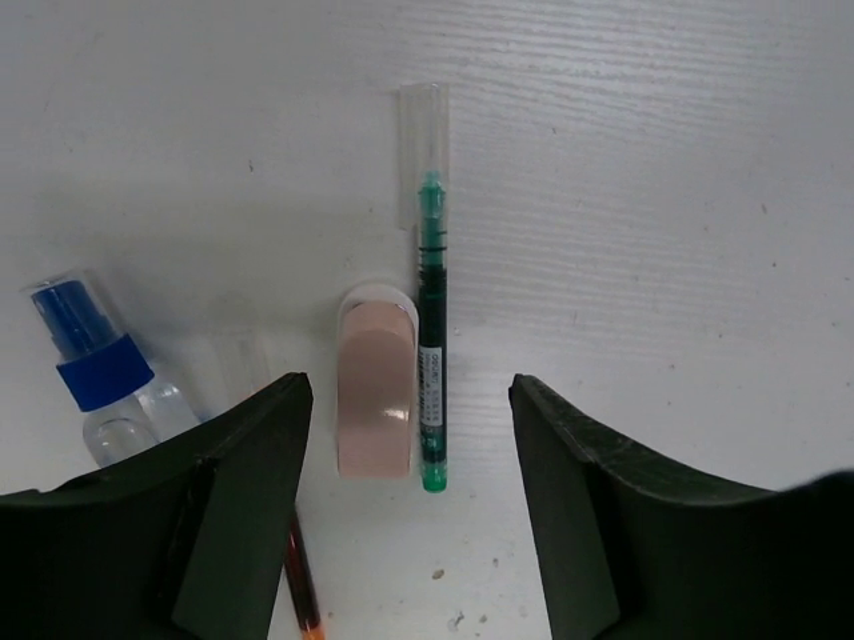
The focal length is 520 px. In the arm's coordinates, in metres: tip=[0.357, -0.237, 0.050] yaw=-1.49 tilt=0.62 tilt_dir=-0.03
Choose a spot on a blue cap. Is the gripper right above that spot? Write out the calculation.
Blue cap: at (102, 367)
Where the gripper would land: (410, 383)
Error right in the image ≈ -0.093 m
Error up in the image ≈ 0.003 m
Image right, in the arm's axes = (cos(yaw), sin(yaw)) = (cos(-1.49), sin(-1.49)) = (0.081, -0.997)
Image up, in the arm's axes = (-sin(yaw), cos(yaw)) = (0.997, 0.081)
Move = error right × image right + error up × image up = -0.093 × (0.081, -0.997) + 0.003 × (0.997, 0.081) = (-0.005, 0.093) m
New position = tip + move = (0.357, -0.237) + (-0.005, 0.093) = (0.352, -0.144) m
Distance to move = √((-0.005)² + 0.093²) = 0.093 m
Lined up (within 0.02 m)? 0.093 ≥ 0.02, so no
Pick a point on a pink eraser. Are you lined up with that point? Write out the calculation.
Pink eraser: at (378, 327)
Where the gripper would land: (410, 383)
Error right in the image ≈ -0.009 m
Error up in the image ≈ 0.018 m
Image right, in the arm's axes = (cos(yaw), sin(yaw)) = (cos(-1.49), sin(-1.49)) = (0.081, -0.997)
Image up, in the arm's axes = (-sin(yaw), cos(yaw)) = (0.997, 0.081)
Move = error right × image right + error up × image up = -0.009 × (0.081, -0.997) + 0.018 × (0.997, 0.081) = (0.017, 0.010) m
New position = tip + move = (0.357, -0.237) + (0.017, 0.010) = (0.374, -0.227) m
Distance to move = √(0.017² + 0.010²) = 0.01972 m
Lined up (within 0.02 m)? 0.01972 < 0.02, so yes
